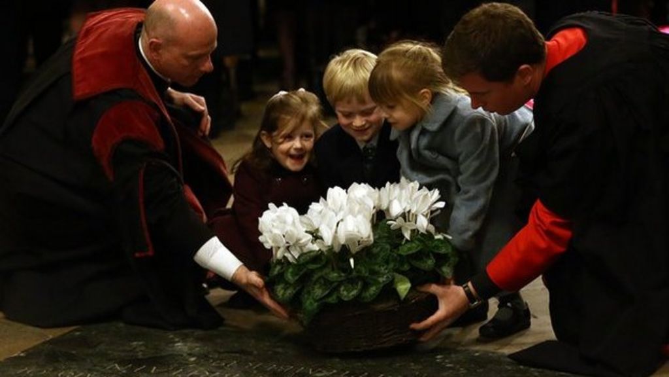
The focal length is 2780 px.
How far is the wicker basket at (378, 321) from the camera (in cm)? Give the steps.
Edges: (303, 331), (437, 308)
Physical size ≈ 39.6 cm
Size in pixels = sqrt((437 - 303)^2 + (331 - 308)^2) = 136 px
Distance from the camera = focal length * physical size / size in pixels = 2780 * 39.6 / 136 = 809.5 cm
